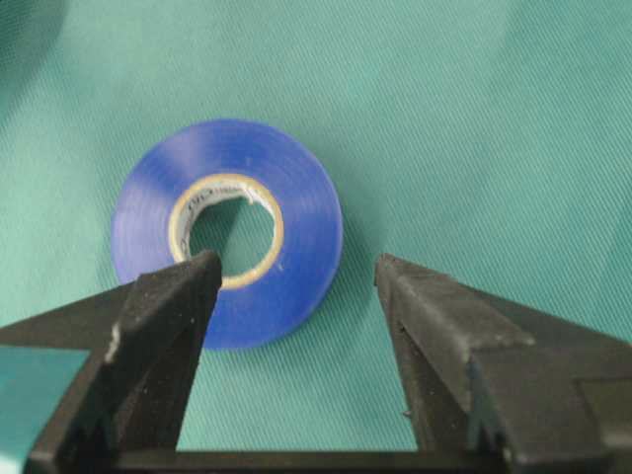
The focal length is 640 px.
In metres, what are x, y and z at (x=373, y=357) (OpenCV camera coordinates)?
(0.020, 0.036, 0.209)

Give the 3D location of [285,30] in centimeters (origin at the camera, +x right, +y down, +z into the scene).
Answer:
(-0.9, -7.9, 23.3)

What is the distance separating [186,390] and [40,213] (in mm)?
125

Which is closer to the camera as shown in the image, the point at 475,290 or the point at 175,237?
the point at 475,290

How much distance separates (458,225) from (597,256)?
0.05 metres

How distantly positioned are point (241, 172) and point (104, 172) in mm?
55

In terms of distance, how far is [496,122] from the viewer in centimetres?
22.4

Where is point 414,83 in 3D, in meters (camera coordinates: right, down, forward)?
(0.036, -0.058, 0.228)

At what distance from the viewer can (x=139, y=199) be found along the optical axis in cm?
20.2

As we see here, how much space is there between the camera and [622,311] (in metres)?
0.21

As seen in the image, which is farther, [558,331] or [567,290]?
[567,290]

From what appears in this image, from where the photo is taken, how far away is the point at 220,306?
19.6cm

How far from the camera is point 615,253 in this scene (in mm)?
213

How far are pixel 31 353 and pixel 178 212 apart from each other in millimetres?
118

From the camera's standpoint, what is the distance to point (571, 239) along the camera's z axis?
0.704ft

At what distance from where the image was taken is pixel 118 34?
0.24 metres

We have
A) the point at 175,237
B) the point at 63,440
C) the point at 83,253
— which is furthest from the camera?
the point at 83,253

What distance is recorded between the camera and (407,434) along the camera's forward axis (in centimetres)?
20.4

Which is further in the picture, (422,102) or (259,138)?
(422,102)

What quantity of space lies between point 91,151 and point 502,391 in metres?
0.18

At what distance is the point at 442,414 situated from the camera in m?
0.12

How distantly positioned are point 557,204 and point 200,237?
121 millimetres

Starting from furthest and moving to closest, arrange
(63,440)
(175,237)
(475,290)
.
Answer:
(175,237) → (475,290) → (63,440)
